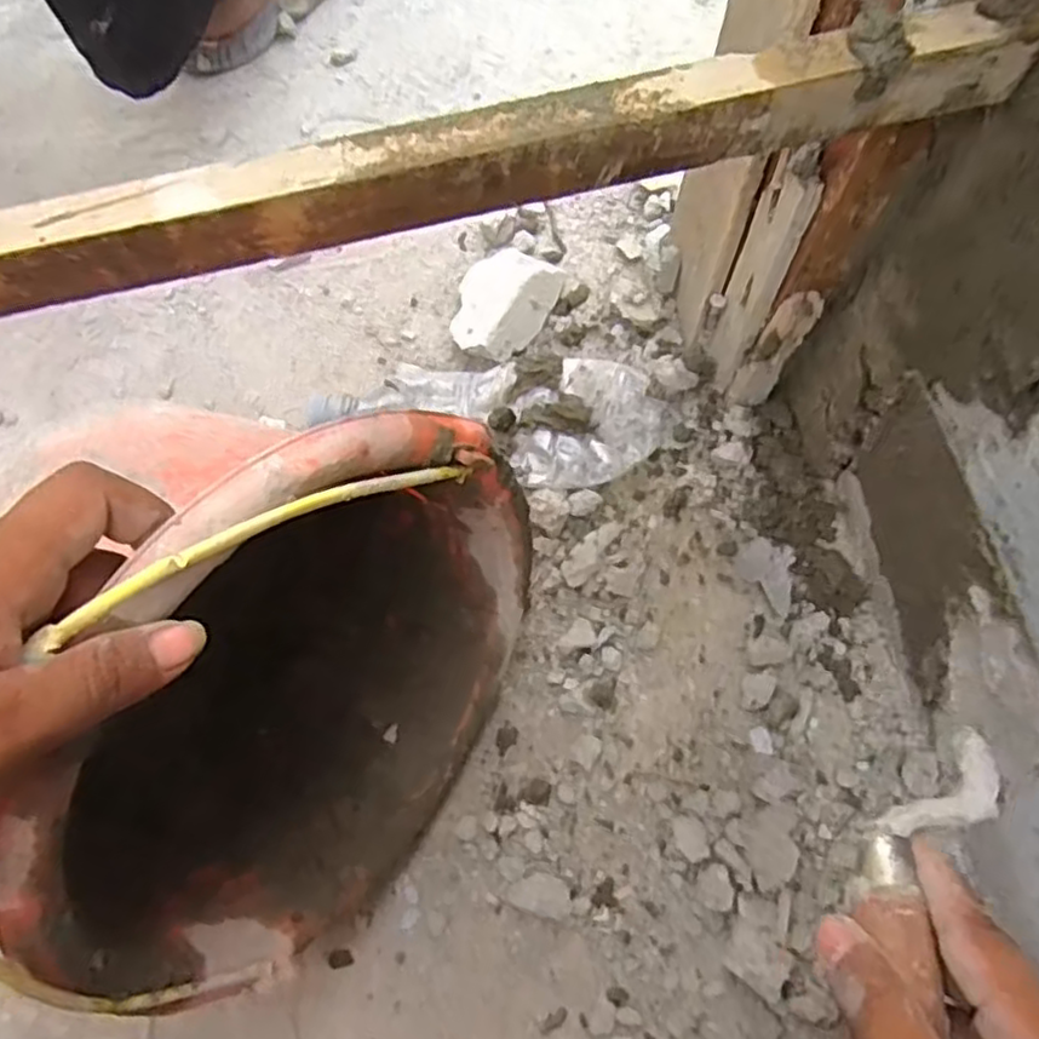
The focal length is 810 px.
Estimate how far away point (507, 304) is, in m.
0.561
